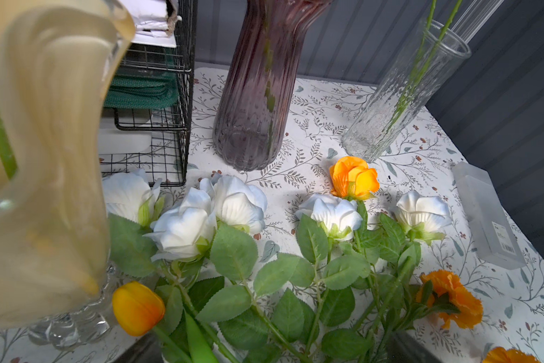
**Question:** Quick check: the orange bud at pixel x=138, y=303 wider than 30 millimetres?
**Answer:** yes

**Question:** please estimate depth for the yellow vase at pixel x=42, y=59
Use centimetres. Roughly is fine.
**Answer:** 6 centimetres

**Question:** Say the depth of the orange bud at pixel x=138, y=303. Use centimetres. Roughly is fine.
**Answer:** 20 centimetres

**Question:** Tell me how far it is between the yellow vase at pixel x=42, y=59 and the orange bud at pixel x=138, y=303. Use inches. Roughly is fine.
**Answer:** 7 inches

